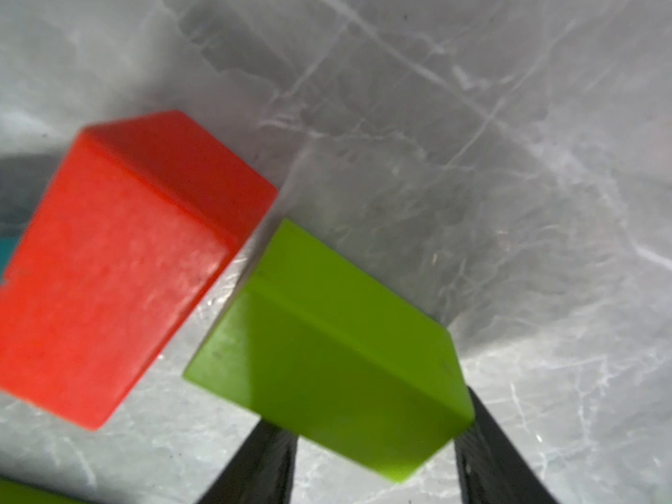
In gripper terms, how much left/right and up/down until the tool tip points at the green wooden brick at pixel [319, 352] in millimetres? Left 9 millimetres, then up 36 millimetres.
